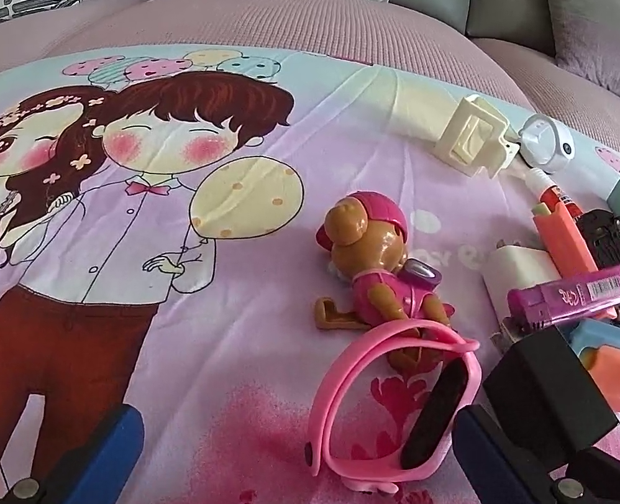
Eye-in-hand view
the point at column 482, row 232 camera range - 213 millimeters
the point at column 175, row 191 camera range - 202 millimeters
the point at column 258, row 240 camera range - 185 millimeters
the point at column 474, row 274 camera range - 189 millimeters
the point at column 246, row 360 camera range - 140 millimeters
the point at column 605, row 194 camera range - 284 millimeters
